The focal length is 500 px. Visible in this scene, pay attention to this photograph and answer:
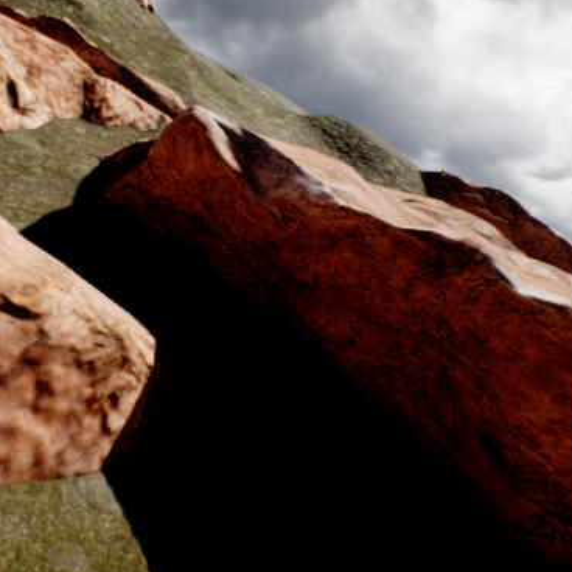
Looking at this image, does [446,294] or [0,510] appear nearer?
[0,510]

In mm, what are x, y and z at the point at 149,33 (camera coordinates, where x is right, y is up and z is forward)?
(-16410, 30695, 55070)

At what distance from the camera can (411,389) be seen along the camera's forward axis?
55.8 ft

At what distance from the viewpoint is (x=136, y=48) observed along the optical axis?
1809 inches

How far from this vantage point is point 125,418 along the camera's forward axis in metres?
11.5

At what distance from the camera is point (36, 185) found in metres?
18.5

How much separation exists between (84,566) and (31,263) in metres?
6.57

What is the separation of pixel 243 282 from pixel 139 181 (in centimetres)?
615

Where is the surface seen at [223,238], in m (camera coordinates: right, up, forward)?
(-2.48, 1.91, 18.93)

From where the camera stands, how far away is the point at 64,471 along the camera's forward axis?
10.3 metres

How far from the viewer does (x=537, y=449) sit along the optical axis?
14327 millimetres

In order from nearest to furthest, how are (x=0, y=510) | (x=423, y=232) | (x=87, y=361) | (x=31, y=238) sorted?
(x=0, y=510) → (x=87, y=361) → (x=423, y=232) → (x=31, y=238)

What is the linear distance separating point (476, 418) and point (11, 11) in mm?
38823

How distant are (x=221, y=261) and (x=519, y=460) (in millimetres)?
11289

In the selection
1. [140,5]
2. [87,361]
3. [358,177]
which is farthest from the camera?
[140,5]

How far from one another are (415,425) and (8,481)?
1225 centimetres

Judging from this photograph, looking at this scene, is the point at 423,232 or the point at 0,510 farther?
the point at 423,232

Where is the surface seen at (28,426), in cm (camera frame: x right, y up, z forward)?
(-522, -279, 995)

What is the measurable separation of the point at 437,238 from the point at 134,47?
43.6m

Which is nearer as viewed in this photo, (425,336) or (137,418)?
(137,418)

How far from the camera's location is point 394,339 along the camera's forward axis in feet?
54.8

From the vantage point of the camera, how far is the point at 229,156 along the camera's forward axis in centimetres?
1744

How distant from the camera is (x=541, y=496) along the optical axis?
49.3 ft
